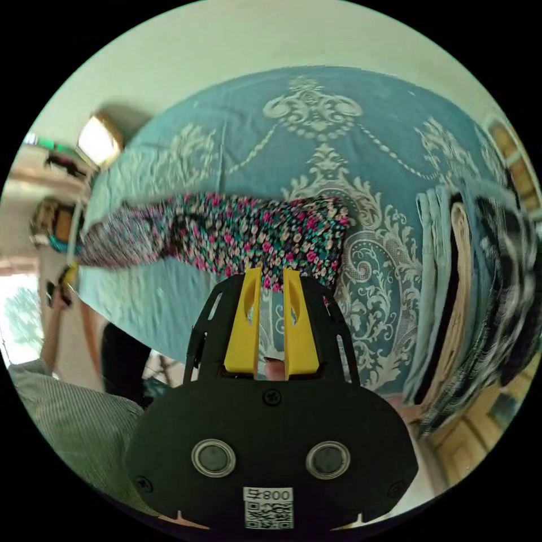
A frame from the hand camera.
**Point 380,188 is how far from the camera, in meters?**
Approximately 0.269 m

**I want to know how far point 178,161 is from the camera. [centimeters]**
Approximately 41.1 cm

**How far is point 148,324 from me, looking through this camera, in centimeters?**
Approximately 43.1 cm

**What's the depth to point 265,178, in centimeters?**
Approximately 33.3 cm

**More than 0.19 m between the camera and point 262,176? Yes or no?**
Yes

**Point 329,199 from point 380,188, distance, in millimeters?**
Approximately 133 mm

